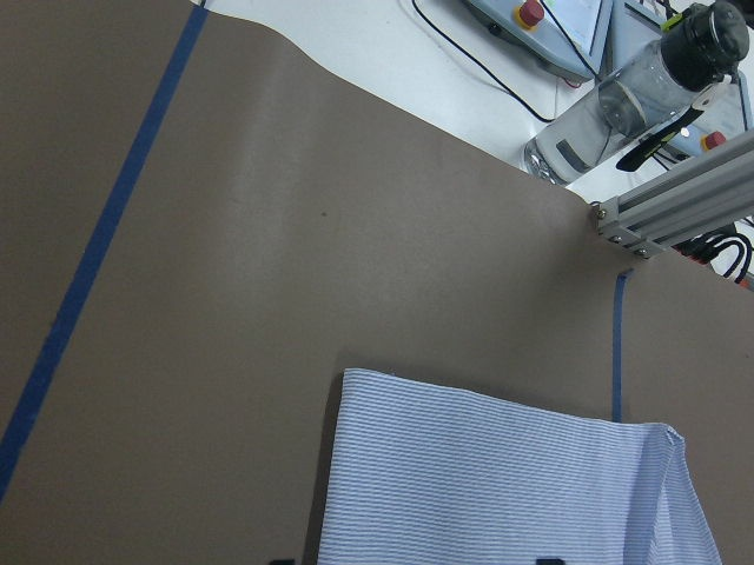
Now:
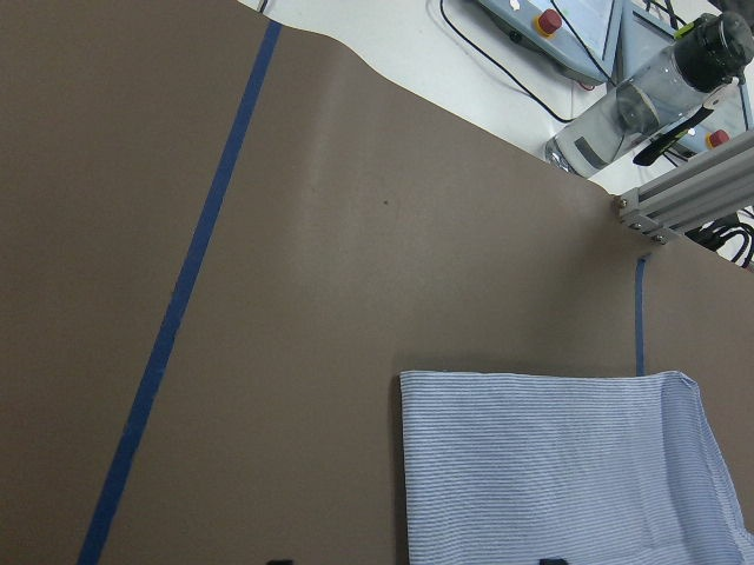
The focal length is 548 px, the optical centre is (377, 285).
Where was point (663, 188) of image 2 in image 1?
[647, 198]
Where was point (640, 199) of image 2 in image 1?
[620, 209]
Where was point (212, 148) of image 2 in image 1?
[113, 153]
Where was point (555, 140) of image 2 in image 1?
[535, 141]
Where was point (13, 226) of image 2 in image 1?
out of view
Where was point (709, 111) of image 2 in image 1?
[699, 112]
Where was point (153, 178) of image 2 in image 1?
[37, 188]
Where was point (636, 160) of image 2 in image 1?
[620, 165]
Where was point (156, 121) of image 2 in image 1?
[45, 122]
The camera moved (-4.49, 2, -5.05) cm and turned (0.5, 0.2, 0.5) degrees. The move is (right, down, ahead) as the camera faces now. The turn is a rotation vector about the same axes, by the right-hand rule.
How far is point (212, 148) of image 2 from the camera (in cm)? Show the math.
In image 1: (113, 153)
Lens distortion: small
Without the rotation = (113, 153) rotated by (-0.5, -0.2, -0.5) degrees = (110, 160)
Parallax in x = 110 - 212 = -102 px
Pixels from centre = 110 - 377 = -267 px
Depth = (focal length × move right - pixels from centre × move ahead) / parallax = (548 × (-4.49) - (-267) × (-5.05)) / (-102) = (-2460.52 - 1348.35) / (-102) = -3808.87 / (-102) = 37.3 cm
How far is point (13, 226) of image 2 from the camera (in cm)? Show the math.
In image 1: out of view, so can't triangulate
Depth ≈ 30.3 cm
